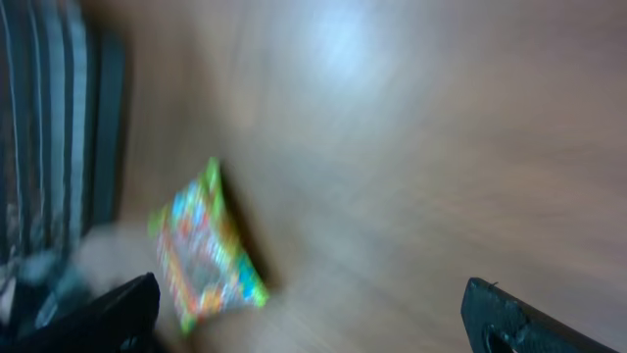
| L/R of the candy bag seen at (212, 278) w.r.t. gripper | left |
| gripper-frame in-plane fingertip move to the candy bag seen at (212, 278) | left by 99 mm and down by 152 mm |
